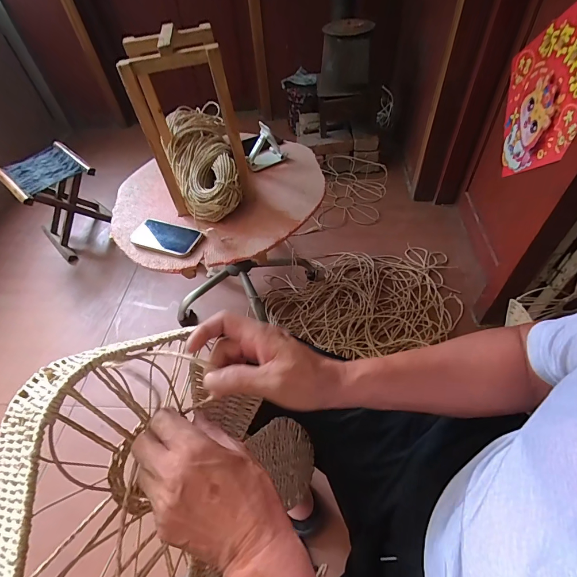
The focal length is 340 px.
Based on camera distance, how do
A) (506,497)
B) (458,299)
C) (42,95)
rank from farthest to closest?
(42,95) → (458,299) → (506,497)

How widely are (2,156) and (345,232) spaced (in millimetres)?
1625

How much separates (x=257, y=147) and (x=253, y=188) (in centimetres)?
16.3

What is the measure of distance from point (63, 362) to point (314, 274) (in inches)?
33.54

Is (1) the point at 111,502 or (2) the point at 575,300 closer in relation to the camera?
(1) the point at 111,502

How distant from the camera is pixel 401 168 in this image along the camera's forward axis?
148.9 cm

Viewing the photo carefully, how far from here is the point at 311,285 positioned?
114.0 cm

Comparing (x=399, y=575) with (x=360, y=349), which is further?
(x=360, y=349)

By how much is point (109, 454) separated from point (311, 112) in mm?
1613

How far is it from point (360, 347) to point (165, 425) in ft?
2.440

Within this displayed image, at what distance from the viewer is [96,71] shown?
5.336 ft

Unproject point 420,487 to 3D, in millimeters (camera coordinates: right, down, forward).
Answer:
(142, 213, 363)

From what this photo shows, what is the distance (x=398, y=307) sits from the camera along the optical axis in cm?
106.3

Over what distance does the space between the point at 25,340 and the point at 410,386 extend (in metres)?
1.263

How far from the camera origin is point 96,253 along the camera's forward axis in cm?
134.4

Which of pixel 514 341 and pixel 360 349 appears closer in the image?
pixel 514 341

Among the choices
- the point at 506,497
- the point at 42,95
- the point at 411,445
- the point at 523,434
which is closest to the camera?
the point at 506,497

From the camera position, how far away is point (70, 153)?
1.248 meters

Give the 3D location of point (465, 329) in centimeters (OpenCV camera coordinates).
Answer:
(52.5, 12.2, 100.5)

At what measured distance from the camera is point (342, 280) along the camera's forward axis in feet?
3.753

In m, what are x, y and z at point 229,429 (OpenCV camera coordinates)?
(-0.070, 0.166, 0.397)

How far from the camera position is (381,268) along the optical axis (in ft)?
3.838

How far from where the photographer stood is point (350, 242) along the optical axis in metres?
1.311
